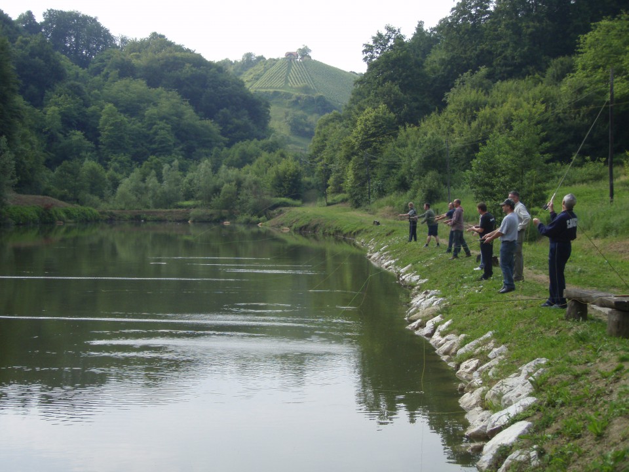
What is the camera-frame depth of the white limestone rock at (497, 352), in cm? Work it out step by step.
Opposite edges: (487, 356), (507, 347)
Real span parallel to the image plane: about 36.0 cm
Span in pixels = sqrt((507 - 487)^2 + (356 - 347)^2) = 22 px
Focal length: about 630 px
Distance = focal length * real span / span in pixels = 630 * 36.0 / 22 = 1030.9 cm
